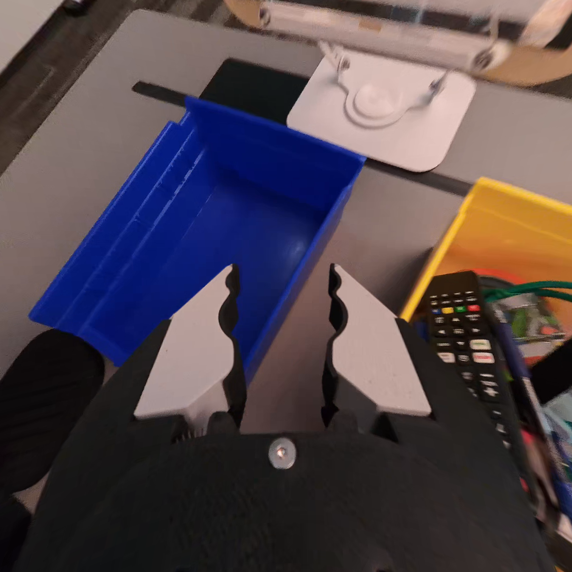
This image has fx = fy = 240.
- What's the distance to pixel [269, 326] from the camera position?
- 0.188 m
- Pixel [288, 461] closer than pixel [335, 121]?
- yes
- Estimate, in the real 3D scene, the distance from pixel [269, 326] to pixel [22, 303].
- 0.412 m
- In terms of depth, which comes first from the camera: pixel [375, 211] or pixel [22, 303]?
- pixel [375, 211]
